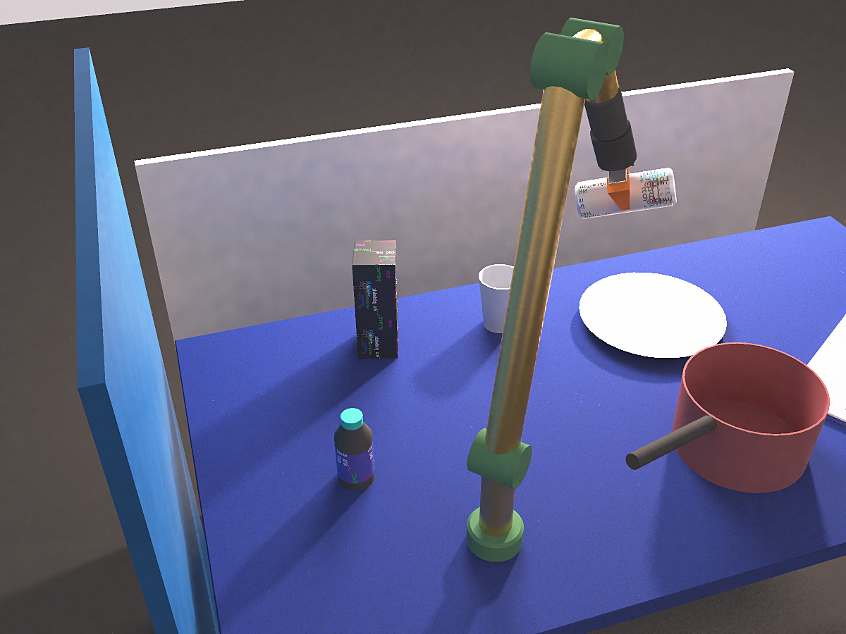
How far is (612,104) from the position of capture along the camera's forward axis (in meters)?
1.104

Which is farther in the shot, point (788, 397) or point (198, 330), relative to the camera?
point (198, 330)

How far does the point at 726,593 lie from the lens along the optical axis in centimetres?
195.0

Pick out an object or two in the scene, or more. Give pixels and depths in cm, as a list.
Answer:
- bottle (354, 451): 121.5 cm
- pot (748, 403): 139.4 cm

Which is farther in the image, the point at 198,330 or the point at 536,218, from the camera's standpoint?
the point at 198,330

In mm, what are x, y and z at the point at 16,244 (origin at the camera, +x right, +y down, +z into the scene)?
(-1432, -255, 3134)

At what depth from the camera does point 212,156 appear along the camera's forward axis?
63.41 inches

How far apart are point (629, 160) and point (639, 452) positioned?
382mm

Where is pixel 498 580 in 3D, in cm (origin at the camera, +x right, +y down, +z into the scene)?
(9.6, 33.7, 113.7)

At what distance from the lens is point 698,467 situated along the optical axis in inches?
50.16

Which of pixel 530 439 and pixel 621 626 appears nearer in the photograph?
pixel 530 439

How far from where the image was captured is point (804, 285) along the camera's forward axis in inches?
65.37

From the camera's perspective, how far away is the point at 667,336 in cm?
153.4

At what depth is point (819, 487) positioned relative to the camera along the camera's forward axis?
1.259 metres

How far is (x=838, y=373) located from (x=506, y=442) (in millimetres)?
690

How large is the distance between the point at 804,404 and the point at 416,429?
57.7cm

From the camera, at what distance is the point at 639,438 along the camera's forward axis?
52.77 inches

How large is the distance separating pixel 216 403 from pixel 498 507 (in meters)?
0.524
